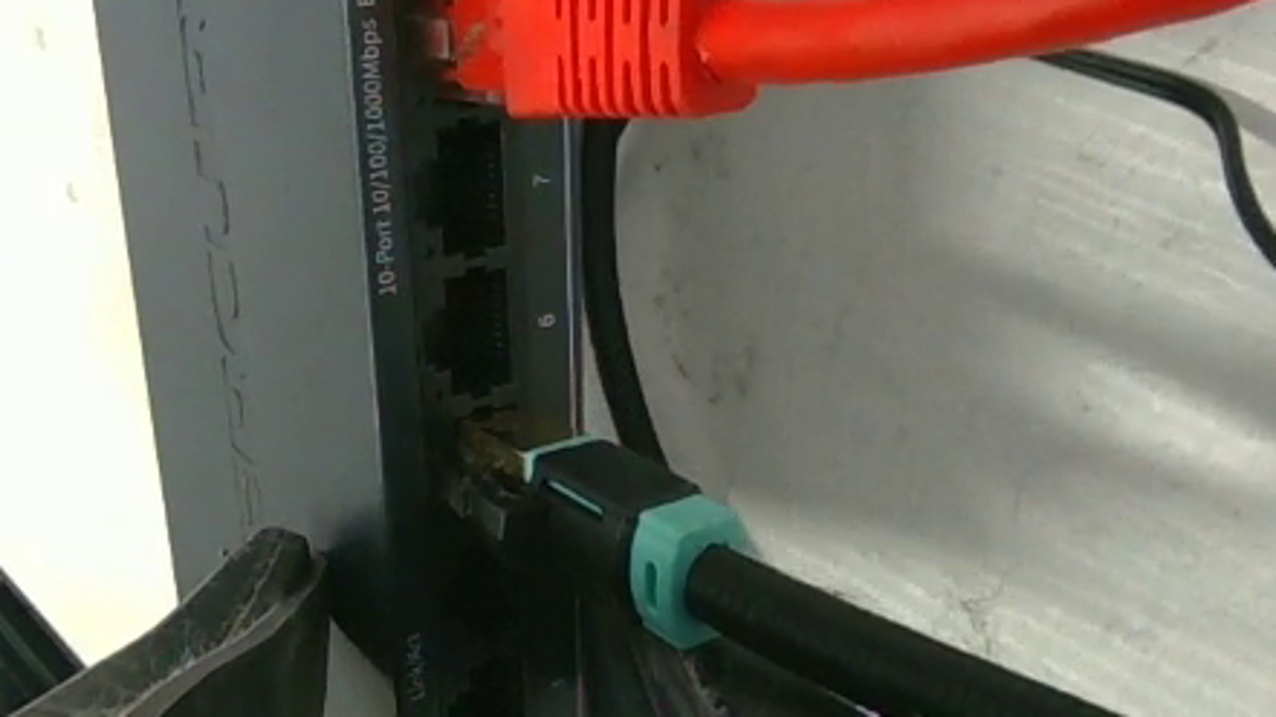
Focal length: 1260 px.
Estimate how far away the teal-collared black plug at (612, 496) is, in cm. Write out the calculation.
True span: about 1.2 cm
Edge pixels: (564, 566), (641, 457)
Span in pixels = sqrt((641 - 564)^2 + (566 - 457)^2) = 133 px
Distance from the camera = focal length * true span / span in pixels = 1260 * 1.2 / 133 = 11.4 cm
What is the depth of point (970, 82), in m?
0.165
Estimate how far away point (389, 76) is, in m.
0.110
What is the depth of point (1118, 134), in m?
0.154
